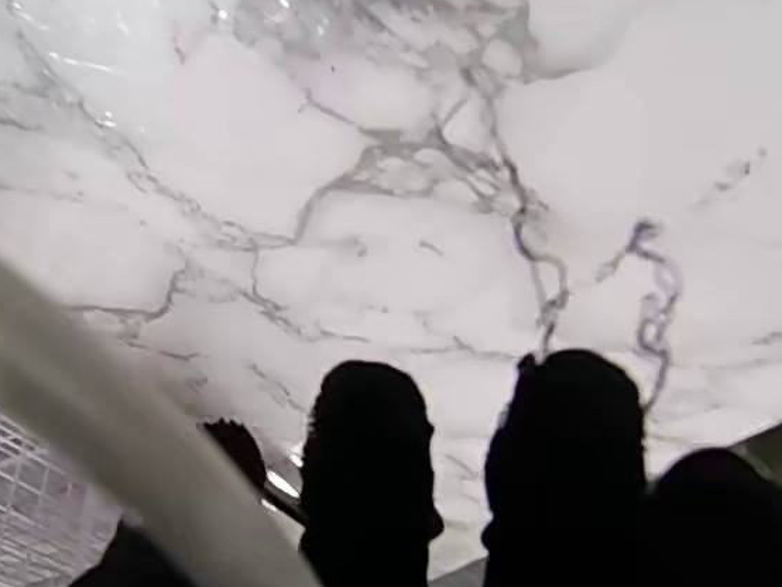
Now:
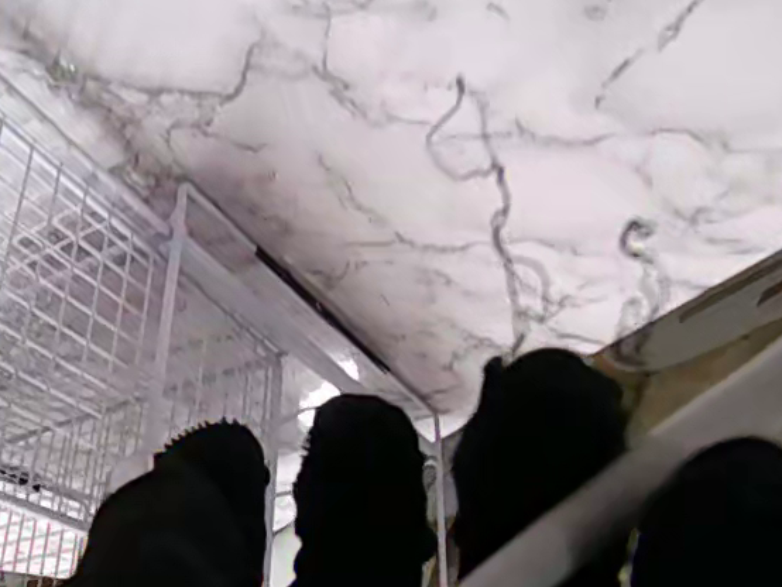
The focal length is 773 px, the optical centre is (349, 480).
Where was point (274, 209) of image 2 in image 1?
[207, 408]
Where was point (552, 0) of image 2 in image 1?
[487, 240]
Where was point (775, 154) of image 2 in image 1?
[720, 368]
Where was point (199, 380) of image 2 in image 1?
hidden
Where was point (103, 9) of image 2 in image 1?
[17, 239]
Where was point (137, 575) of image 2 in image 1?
on the gripper
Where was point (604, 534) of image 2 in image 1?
on the gripper
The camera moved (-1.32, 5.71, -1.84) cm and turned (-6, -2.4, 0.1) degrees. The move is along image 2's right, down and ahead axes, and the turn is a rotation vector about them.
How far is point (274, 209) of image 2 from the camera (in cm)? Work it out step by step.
Match in image 1: (207, 408)
Lens distortion: small
Without the rotation = (207, 408) rotated by (6, 2.4, -0.1) degrees = (238, 326)
Parallax in y = 326 − 209 = 117 px
Pixels from centre = 326 − 480 = -154 px
Depth = (focal length × move down − pixels from centre × move ahead) / parallax = (773 × 5.71 − (-154) × (-1.84)) / 117 = (4413.83 − 283.36) / 117 = 4130.47 / 117 = 35.3 cm
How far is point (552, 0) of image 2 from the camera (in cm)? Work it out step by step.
Match in image 1: (487, 240)
Lens distortion: small
Without the rotation = (487, 240) rotated by (6, 2.4, -0.1) degrees = (526, 145)
Parallax in y = 145 − 0 = 145 px
Pixels from centre = 145 − 480 = -335 px
Depth = (focal length × move down − pixels from centre × move ahead) / parallax = (773 × 5.71 − (-335) × (-1.84)) / 145 = (4413.83 − 616.4) / 145 = 3797.43 / 145 = 26.2 cm
